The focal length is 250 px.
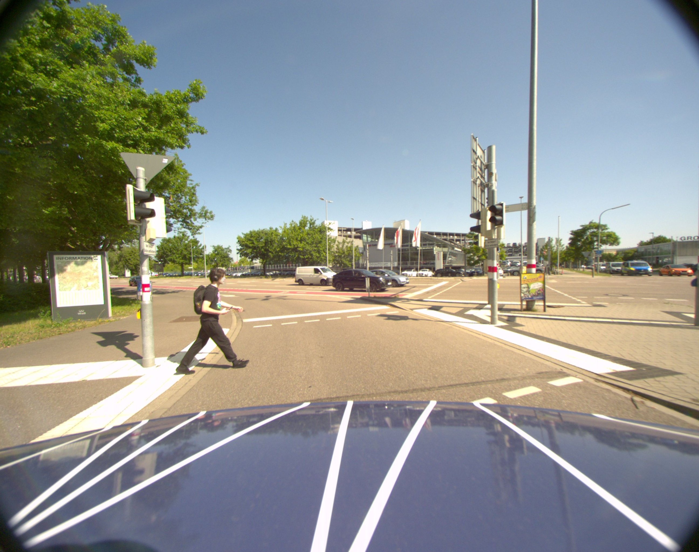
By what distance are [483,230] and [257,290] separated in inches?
794

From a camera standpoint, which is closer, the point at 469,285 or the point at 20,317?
the point at 20,317

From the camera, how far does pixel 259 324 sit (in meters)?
8.61

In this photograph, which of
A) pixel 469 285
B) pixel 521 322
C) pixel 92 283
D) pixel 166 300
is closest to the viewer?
pixel 521 322

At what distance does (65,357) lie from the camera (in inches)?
202

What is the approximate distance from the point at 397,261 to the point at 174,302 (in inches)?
1956

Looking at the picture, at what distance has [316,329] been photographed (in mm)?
7434

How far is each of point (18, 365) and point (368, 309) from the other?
9393 mm

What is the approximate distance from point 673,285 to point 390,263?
44856mm

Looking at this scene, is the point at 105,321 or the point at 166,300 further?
the point at 166,300

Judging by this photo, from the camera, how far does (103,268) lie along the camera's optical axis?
8515 millimetres

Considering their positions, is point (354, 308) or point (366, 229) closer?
point (354, 308)

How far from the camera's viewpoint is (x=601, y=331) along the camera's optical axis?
19.6ft

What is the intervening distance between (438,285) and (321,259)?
30.0 metres

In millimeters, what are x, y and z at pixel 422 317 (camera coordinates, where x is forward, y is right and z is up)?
(8624, 2519, -1350)

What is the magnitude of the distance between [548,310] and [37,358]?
14.3 m

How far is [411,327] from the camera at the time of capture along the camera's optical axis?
7206 millimetres

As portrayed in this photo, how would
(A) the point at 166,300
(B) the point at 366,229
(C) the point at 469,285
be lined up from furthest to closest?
(B) the point at 366,229, (C) the point at 469,285, (A) the point at 166,300

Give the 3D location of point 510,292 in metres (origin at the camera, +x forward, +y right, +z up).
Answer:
(15.03, 9.76, -0.83)

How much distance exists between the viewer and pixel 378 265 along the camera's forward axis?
6101 cm

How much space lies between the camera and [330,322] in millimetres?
8443

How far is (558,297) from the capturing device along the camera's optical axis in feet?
40.5

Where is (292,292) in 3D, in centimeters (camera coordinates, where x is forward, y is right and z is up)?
(1962, -466, -113)
